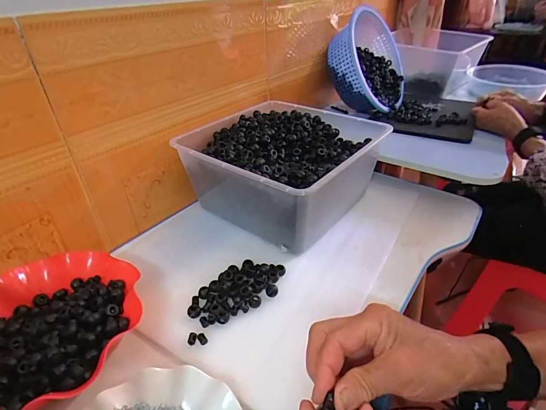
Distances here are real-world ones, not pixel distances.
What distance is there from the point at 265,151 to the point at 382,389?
42.4cm

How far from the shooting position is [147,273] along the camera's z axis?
50.8 centimetres

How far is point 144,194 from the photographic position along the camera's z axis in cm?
59.5

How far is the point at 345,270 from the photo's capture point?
51.0cm

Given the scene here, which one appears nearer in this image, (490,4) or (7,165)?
(7,165)

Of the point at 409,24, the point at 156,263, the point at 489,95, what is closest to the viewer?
the point at 156,263

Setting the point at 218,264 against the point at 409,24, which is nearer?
the point at 218,264

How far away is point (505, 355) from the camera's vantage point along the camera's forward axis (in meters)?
0.278

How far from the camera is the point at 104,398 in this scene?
0.346m

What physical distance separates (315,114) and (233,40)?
219 mm

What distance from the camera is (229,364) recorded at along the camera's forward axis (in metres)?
0.385

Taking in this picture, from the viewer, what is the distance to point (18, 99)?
1.323 ft

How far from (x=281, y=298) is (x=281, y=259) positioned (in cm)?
7.5

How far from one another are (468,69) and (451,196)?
25.13 inches

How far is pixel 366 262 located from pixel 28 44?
54.1 centimetres

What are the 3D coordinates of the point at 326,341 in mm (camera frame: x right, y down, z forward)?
(43, 110, 267)

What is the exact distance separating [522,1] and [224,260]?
98.41 inches

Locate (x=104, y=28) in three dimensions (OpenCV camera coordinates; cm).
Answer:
(-23.3, -24.3, 45.6)

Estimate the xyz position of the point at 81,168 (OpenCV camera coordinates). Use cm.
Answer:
(-28.5, -5.5, 49.3)

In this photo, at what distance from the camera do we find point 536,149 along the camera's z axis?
2.266 ft

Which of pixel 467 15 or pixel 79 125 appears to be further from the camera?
pixel 467 15

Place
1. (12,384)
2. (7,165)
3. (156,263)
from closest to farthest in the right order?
(12,384), (7,165), (156,263)

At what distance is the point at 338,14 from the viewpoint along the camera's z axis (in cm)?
94.5
